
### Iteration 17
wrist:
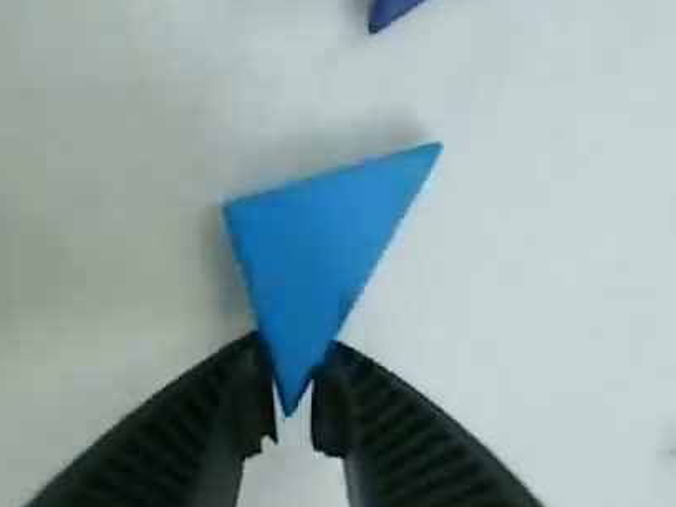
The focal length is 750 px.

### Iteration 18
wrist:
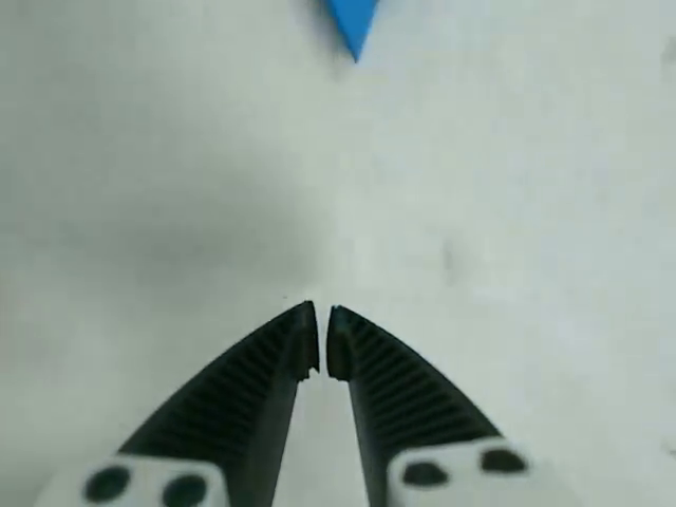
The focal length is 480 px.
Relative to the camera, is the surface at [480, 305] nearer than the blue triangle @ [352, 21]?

Nope

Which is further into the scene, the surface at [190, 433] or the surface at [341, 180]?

surface at [341, 180]

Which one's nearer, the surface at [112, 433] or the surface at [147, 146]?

surface at [147, 146]

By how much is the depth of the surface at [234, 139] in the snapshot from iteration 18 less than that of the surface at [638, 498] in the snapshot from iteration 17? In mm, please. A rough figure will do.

28

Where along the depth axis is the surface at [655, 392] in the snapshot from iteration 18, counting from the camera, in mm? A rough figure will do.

158

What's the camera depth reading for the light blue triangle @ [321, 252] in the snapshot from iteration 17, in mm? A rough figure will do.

119

